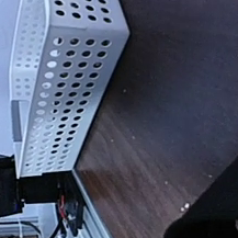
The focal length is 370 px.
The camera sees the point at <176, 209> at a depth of 276 millimetres.
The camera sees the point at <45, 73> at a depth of 355 millimetres.
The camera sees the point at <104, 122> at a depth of 417 millimetres.
